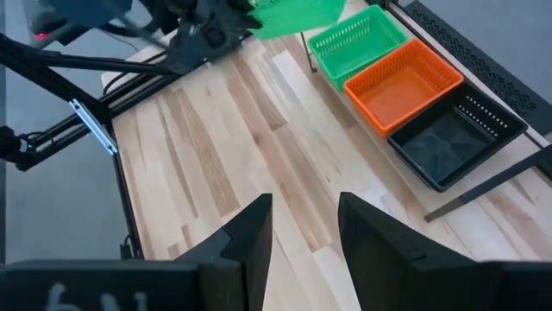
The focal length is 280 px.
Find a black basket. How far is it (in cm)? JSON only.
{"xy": [457, 133], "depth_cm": 46.5}
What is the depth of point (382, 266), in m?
0.069
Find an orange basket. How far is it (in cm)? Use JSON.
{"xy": [399, 85], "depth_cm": 51.6}
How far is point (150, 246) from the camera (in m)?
0.591
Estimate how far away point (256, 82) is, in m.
0.679
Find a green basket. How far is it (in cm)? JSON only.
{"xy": [366, 35], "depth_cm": 58.4}
